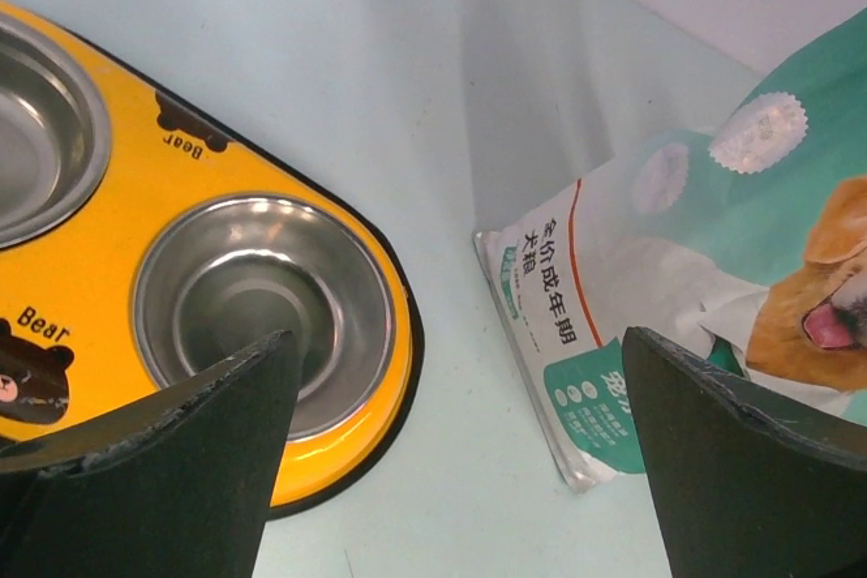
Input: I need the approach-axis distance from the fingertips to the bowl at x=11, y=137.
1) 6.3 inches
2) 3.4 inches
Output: 1
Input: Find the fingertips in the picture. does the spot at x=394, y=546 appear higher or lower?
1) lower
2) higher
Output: 1
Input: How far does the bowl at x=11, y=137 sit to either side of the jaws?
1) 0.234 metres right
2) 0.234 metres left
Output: 2
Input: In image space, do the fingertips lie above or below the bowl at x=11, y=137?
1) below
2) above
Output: 1
